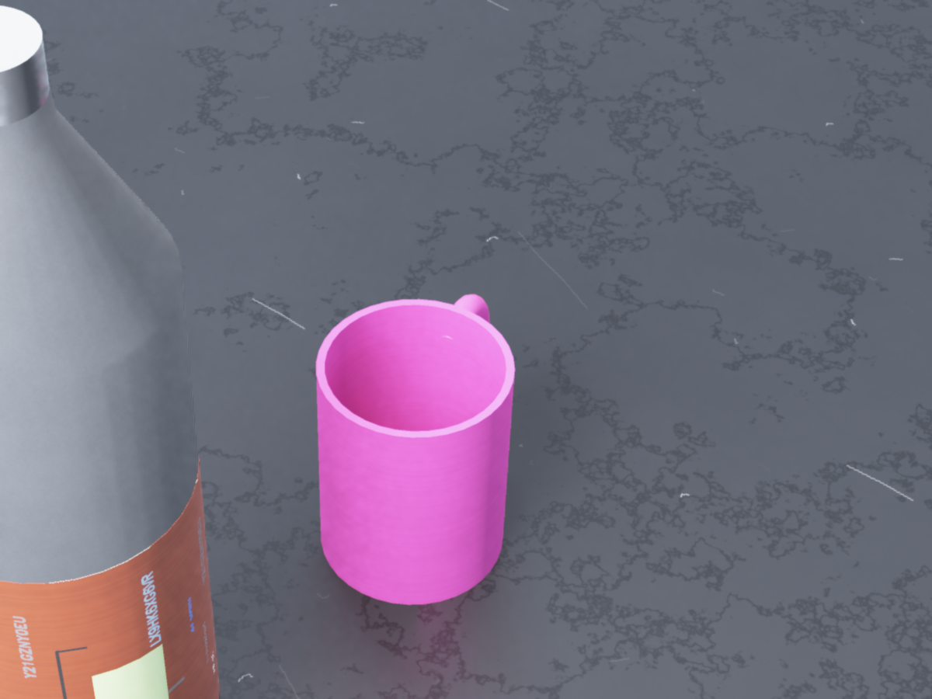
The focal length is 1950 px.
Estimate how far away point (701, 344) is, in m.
0.864
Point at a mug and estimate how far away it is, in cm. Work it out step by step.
Position in the image: (414, 483)
Edge pixels: (413, 300), (421, 603)
Apparent size = sqrt((421 - 413)^2 + (603 - 300)^2) = 303 px
Real size ≈ 11.7 cm
Distance = focal length * real size / apparent size = 1950 * 11.7 / 303 = 75.3 cm
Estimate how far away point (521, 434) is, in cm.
82.0
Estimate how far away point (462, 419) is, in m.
0.773
